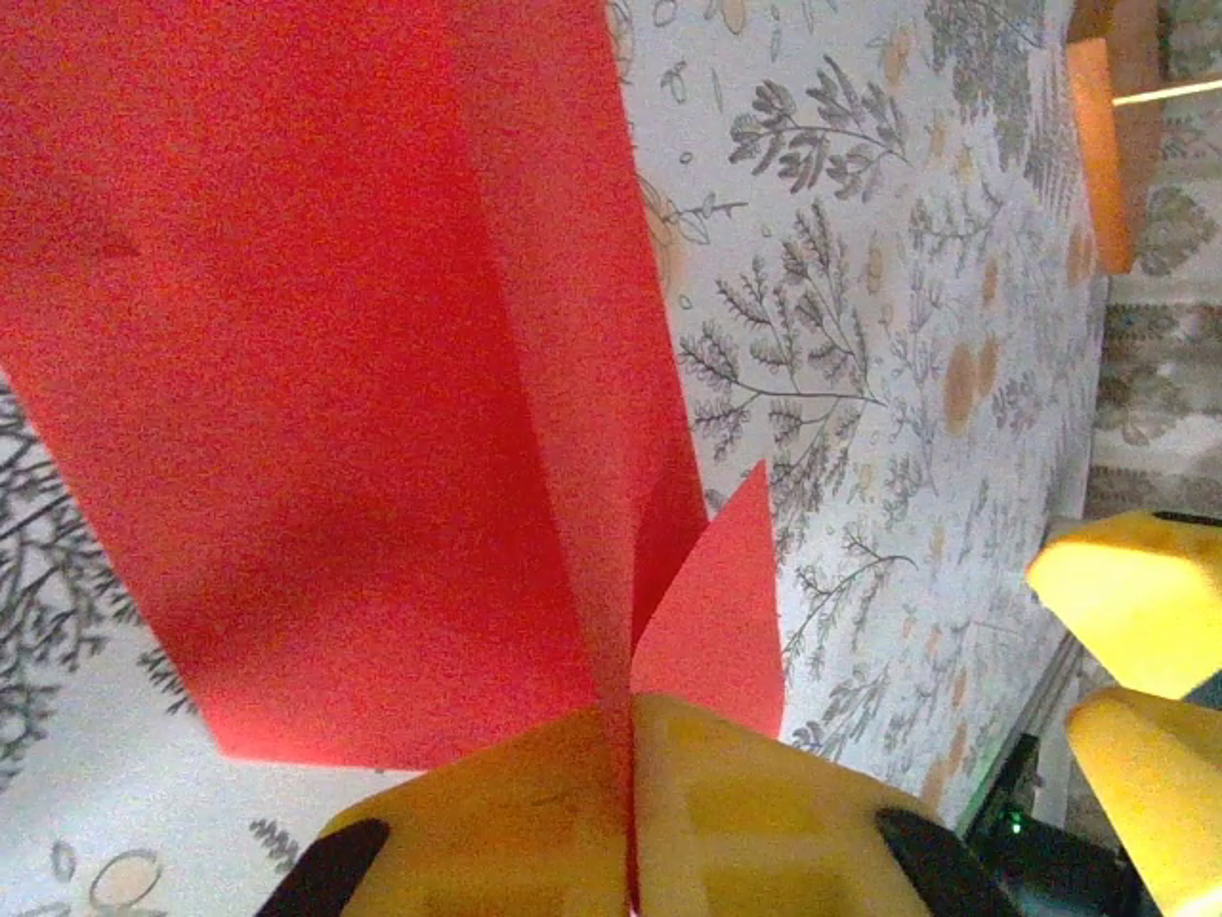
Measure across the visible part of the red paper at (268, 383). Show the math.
Actual size ≈ 10.6 cm
Opposite edges: (14, 383), (676, 383)
Apparent size = 676 − 14 = 662 px
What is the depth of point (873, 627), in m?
0.276
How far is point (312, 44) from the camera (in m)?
0.080
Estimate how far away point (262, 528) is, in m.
0.092
